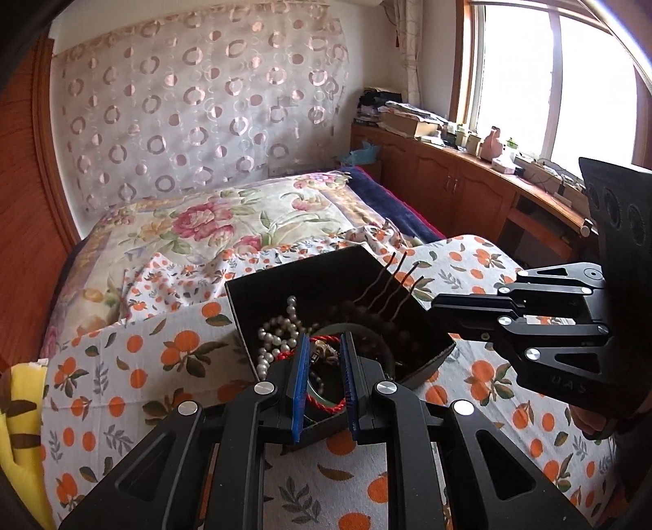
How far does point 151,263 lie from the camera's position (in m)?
0.637

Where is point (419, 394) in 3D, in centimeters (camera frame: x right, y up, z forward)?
(7.7, -9.6, 18.0)

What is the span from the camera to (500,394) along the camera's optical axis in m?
0.171

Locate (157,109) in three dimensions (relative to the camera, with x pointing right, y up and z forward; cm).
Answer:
(-116.8, 117.3, 115.2)

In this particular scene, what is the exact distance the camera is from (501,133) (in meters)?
1.060

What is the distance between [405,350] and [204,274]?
24.51 inches

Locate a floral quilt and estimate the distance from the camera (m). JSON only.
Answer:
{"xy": [228, 220], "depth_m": 0.912}

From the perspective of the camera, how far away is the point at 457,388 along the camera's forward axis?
0.181 metres

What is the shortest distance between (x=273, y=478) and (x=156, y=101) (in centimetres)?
202.4

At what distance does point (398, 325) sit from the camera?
0.614 feet

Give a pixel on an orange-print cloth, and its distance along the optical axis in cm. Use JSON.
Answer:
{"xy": [143, 366], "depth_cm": 17.8}

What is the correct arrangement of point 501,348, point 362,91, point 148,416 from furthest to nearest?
point 362,91, point 148,416, point 501,348

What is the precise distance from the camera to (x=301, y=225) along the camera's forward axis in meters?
0.895

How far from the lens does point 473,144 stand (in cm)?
127.3

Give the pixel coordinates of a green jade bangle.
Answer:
(367, 332)

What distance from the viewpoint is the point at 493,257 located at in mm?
334

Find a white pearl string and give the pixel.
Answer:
(277, 330)

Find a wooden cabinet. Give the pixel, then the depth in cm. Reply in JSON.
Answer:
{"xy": [448, 179], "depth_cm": 128.6}

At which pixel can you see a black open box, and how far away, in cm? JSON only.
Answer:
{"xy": [423, 346], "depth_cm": 17.3}

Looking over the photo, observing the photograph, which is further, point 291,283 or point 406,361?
point 291,283

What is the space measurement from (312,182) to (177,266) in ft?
2.610

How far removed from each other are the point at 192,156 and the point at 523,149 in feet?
7.678

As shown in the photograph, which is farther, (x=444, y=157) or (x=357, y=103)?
(x=357, y=103)
